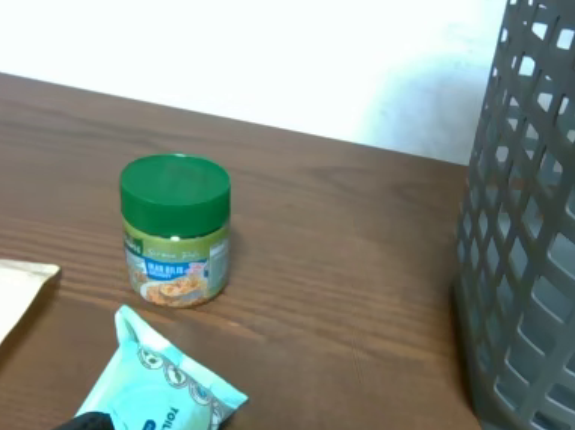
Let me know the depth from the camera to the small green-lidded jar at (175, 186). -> 11.6 in
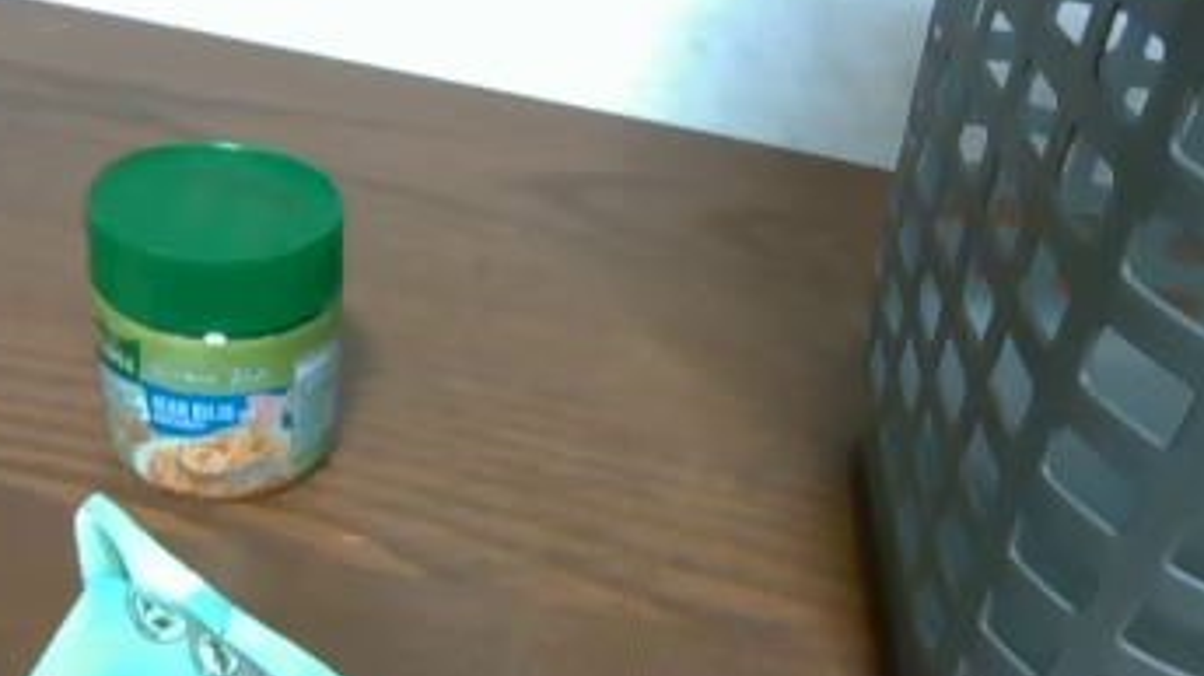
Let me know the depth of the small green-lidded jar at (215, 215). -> 11.7 in
